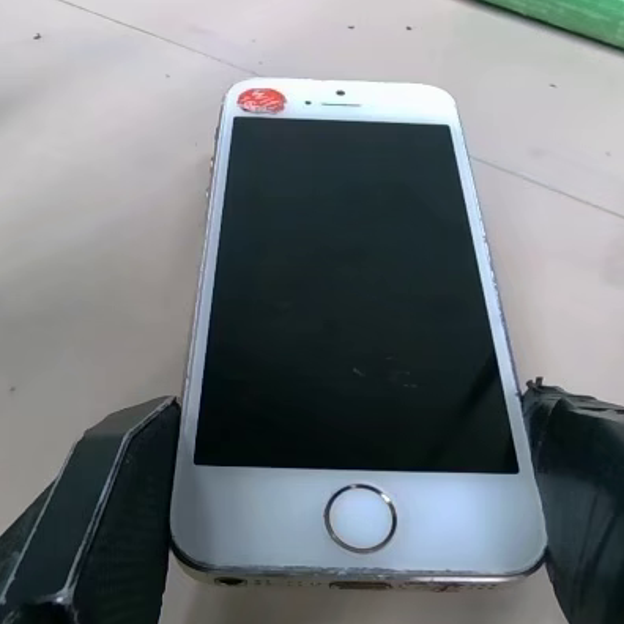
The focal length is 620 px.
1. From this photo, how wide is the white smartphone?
about 5.6cm
